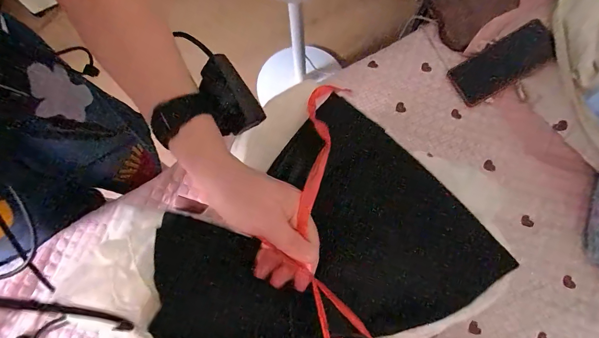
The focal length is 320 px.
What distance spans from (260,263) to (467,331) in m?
0.367

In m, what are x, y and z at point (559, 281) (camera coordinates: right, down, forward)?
(0.395, 0.170, 0.492)

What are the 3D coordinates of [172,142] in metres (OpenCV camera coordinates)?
(-0.102, -0.021, 0.261)

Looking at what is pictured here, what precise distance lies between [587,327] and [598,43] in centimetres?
41.6

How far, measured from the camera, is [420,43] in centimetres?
59.7

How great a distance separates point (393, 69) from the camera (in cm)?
59.9

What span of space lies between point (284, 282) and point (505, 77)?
1.709 ft

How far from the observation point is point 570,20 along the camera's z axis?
516mm

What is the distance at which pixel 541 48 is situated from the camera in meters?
0.534

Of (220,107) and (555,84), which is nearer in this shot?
(220,107)

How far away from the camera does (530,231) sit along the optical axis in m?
0.516

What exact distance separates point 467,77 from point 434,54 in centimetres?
7.1

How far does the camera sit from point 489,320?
1.588 feet

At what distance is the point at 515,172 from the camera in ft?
1.748

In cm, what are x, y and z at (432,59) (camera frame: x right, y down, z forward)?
(24.0, -19.7, 58.6)

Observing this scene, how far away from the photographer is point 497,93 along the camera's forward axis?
0.558 meters

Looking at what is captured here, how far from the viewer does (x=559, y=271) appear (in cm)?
49.5

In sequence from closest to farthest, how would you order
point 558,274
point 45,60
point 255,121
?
point 255,121
point 45,60
point 558,274

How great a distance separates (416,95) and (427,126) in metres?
0.060

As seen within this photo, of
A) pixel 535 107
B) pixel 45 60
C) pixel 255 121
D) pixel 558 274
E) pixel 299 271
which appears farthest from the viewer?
pixel 535 107

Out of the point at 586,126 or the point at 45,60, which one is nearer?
the point at 45,60

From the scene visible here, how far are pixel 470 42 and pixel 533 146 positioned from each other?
0.207 meters

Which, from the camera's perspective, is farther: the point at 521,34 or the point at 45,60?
the point at 521,34
